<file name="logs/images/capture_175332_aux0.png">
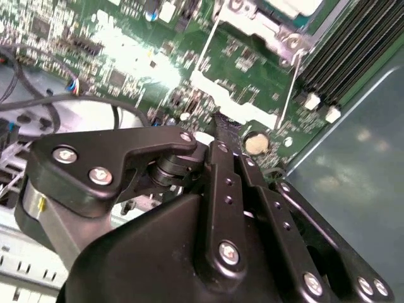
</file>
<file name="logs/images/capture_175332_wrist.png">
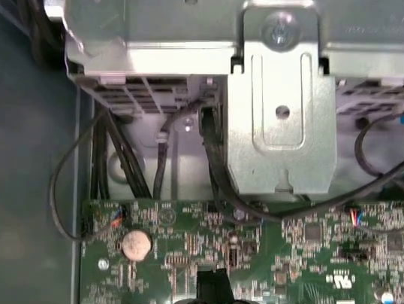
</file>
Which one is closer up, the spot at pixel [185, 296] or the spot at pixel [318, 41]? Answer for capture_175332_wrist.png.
spot at pixel [318, 41]
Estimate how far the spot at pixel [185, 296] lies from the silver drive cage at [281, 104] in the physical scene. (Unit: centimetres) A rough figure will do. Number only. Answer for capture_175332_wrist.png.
15
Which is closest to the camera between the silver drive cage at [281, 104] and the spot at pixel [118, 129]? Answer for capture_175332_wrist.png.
silver drive cage at [281, 104]
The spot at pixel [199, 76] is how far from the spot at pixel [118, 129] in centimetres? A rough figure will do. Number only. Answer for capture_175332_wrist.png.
10
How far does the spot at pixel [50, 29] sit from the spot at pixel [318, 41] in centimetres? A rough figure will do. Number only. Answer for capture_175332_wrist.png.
12
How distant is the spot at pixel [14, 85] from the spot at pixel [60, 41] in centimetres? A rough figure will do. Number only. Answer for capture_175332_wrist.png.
3
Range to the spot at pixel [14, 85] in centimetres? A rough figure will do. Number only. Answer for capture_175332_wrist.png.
14
